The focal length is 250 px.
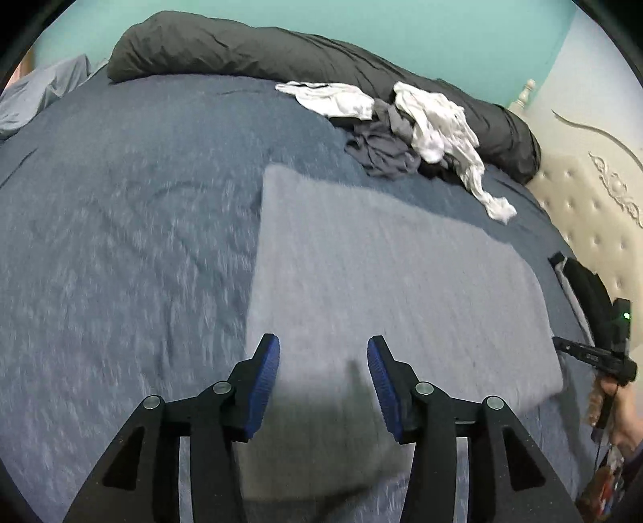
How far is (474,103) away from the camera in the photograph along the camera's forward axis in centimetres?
72.2

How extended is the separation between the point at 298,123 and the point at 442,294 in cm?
40.4

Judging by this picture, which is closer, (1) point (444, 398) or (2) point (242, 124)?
(1) point (444, 398)

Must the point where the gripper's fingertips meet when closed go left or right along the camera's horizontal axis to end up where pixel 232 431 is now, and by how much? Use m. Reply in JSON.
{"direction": "left", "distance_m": 0.027}

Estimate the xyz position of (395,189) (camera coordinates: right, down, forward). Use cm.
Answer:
(12.0, -13.8, 38.0)

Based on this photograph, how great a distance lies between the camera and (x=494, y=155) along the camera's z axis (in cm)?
75.7

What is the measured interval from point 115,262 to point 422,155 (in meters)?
0.539

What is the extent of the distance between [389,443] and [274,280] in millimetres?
138

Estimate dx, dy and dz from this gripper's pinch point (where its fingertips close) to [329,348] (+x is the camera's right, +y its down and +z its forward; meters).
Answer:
(0.005, 0.015, 0.028)

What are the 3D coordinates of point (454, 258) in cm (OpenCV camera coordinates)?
(17.4, -2.0, 29.4)

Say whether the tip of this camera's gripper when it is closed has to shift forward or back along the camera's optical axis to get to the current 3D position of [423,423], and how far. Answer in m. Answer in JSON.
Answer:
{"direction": "back", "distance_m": 0.070}

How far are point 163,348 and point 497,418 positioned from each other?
18.8 cm

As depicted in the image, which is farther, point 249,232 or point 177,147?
point 177,147

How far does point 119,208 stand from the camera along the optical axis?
0.185 metres

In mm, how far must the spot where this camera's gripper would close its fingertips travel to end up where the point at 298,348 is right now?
28

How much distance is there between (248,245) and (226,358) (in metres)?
0.103

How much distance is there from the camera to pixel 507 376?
0.675ft

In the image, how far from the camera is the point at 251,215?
238mm

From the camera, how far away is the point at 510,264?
0.342 m

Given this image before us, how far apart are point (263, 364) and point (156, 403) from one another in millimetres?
44

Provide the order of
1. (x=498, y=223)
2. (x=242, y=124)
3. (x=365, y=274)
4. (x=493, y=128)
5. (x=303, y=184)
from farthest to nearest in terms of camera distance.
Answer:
(x=493, y=128) → (x=498, y=223) → (x=242, y=124) → (x=303, y=184) → (x=365, y=274)

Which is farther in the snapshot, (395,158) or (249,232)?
(395,158)

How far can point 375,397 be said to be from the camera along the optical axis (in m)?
0.145

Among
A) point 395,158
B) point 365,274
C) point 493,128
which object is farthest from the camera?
point 493,128

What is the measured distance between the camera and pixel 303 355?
0.149 meters

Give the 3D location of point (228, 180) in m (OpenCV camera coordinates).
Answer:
(-0.109, -0.106, 0.257)

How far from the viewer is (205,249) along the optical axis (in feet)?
0.642
